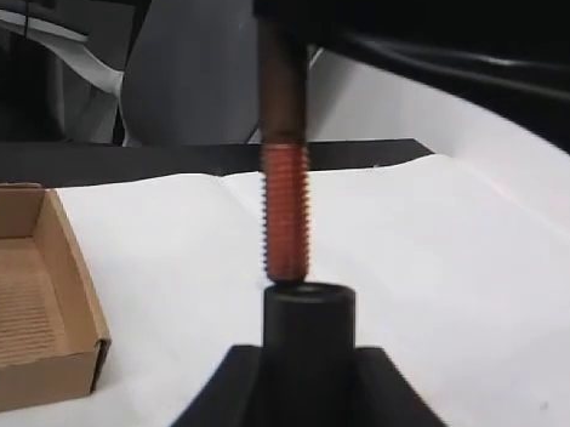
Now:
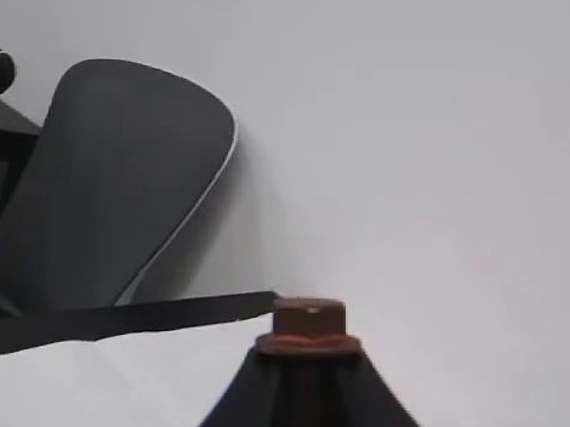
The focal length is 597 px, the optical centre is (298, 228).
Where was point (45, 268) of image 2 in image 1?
[173, 113]
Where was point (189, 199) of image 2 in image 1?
hidden
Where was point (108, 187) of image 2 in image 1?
[233, 21]
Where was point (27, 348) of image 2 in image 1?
[150, 179]
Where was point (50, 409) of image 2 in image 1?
[174, 240]
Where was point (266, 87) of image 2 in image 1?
out of view
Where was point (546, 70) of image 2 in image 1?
out of view
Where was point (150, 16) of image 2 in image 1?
out of view
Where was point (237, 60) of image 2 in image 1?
out of view
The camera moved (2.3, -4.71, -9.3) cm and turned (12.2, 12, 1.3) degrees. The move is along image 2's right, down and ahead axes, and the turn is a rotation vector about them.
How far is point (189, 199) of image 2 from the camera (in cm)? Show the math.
Match in image 1: hidden, so can't triangulate
Depth by eye ≈ 95.5 cm
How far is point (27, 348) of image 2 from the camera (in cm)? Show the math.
Match in image 1: (150, 179)
Lens distortion: small
With the camera's turn undone = (150, 179) rotated by (-12.2, -12, -1.3) degrees = (6, 314)
Shift in y = 314 - 348 = -34 px
Pixels from centre = 314 - 228 = 86 px
Depth = (focal length · move down - pixels from centre · move ahead) / shift = (597 · (-4.71) - 86 · (-9.3)) / (-34) = (-2811.87 - (-799.8)) / (-34) = -2012.07 / (-34) = 59.2 cm
